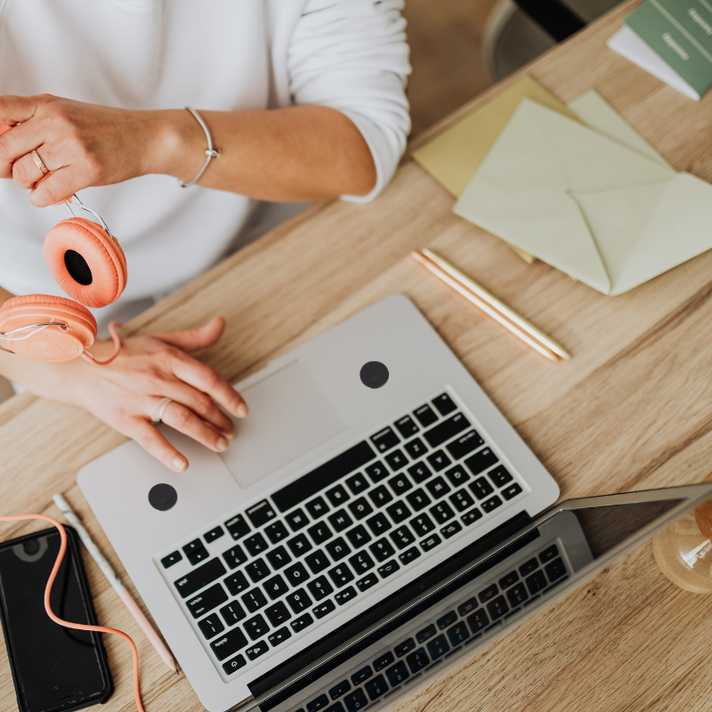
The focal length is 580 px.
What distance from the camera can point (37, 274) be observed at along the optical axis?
0.75 metres

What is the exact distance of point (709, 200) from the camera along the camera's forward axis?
0.67 metres

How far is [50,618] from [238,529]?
0.20 m

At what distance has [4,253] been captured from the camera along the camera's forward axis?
0.71m

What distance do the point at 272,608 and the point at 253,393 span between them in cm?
22

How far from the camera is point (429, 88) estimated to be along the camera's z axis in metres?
1.76

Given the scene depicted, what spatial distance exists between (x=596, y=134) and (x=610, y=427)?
1.20 feet

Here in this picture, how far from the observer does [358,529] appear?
58 cm

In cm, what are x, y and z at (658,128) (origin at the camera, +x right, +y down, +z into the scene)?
(39, -29, 74)

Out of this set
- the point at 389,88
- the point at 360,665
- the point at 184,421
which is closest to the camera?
the point at 360,665

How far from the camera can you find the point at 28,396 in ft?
2.11

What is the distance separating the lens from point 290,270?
70 centimetres

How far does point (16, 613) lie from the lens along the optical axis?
564mm

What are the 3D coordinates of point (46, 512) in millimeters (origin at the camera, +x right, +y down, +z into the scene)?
(-324, 163, 607)

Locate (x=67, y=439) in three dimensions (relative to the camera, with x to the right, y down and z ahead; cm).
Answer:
(-32, 9, 63)

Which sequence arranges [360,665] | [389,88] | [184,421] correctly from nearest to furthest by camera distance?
1. [360,665]
2. [184,421]
3. [389,88]

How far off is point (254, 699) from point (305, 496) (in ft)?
0.60

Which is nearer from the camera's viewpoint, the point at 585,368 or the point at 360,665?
the point at 360,665

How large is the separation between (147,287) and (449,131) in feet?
1.54

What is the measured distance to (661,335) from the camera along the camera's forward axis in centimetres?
66

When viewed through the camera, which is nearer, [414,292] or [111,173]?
[111,173]

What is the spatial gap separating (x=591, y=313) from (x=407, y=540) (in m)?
0.33

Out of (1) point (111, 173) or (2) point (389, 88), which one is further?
(2) point (389, 88)
